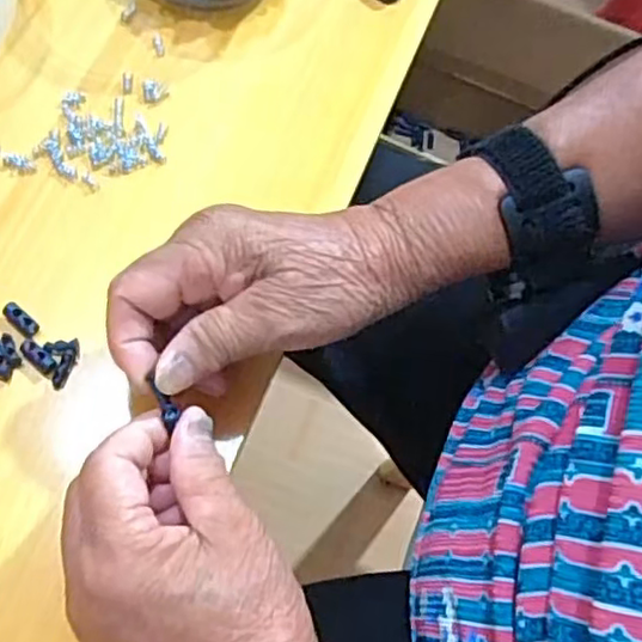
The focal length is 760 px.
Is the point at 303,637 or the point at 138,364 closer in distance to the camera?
the point at 303,637

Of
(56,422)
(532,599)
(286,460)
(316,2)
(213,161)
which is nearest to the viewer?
(532,599)

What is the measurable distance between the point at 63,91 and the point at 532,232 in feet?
0.852

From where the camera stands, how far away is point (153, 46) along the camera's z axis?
1.434 ft

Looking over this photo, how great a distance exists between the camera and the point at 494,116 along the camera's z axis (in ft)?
3.321

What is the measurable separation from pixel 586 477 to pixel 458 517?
8.2 centimetres

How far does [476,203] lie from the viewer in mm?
313

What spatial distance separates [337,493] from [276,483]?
0.226 feet

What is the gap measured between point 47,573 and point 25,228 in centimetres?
17.4

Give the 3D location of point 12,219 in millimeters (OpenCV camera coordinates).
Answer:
(-159, -52, 378)

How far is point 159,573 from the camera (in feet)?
0.825

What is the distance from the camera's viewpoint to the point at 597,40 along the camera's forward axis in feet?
2.950

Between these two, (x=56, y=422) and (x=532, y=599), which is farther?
(x=56, y=422)

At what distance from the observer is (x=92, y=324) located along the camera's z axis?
1.163 ft

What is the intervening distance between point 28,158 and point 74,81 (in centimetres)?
5.5

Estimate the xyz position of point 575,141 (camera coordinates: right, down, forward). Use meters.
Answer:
(0.097, -0.069, 0.312)

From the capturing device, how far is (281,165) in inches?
16.75

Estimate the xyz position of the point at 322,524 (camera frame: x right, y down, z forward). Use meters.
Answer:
(0.000, 0.225, 0.829)

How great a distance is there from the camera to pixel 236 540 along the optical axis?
0.271m

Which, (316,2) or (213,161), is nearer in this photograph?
(213,161)

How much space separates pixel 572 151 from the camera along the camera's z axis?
1.024 feet

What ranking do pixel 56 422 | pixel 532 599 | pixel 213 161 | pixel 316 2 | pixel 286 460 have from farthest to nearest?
pixel 286 460
pixel 316 2
pixel 213 161
pixel 56 422
pixel 532 599

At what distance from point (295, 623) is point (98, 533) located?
3.05 inches
